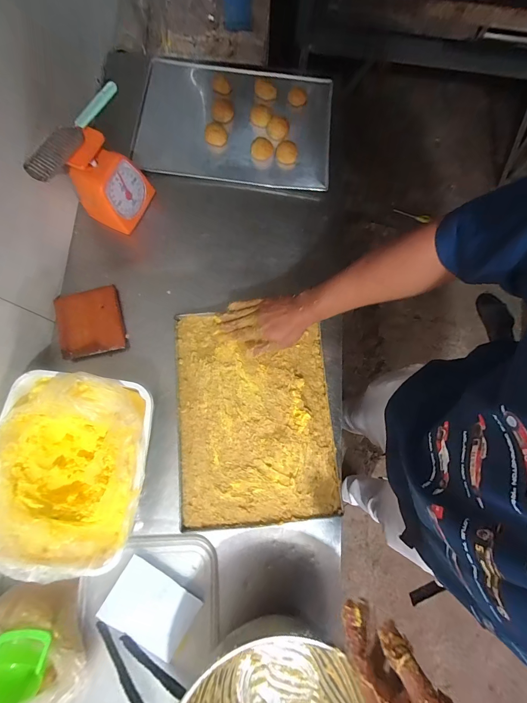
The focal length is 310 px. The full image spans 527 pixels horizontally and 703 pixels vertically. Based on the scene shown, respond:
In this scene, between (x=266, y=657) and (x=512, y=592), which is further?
(x=266, y=657)

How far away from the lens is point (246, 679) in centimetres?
52.4

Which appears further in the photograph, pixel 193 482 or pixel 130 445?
pixel 193 482

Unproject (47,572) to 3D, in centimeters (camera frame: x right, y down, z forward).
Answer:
(-32.6, 33.4, 46.4)

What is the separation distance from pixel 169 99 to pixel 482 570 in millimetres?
1098

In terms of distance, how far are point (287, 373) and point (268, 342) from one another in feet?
0.287

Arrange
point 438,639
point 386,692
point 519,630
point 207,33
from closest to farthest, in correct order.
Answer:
point 519,630
point 386,692
point 207,33
point 438,639

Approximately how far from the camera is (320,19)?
3.572 feet

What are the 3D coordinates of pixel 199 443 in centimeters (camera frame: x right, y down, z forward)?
(-12.2, 17.7, 58.9)

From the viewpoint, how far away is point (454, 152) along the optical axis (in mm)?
1580

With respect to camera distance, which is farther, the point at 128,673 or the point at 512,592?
the point at 128,673

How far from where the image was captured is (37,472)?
20.91 inches

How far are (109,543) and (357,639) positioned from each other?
0.383 m

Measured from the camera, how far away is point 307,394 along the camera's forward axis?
600 mm

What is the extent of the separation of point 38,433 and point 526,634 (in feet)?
2.172

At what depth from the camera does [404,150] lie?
1.591m

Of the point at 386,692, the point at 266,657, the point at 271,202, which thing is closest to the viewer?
the point at 386,692

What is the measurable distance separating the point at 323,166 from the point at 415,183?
4.120 feet

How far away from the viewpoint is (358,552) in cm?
131.0

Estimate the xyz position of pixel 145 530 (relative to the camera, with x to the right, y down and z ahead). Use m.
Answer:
(-0.218, 0.331, 0.568)

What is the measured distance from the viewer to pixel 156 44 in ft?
3.145

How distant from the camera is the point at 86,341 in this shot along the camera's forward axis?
2.039 feet

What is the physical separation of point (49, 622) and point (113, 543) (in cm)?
15.7
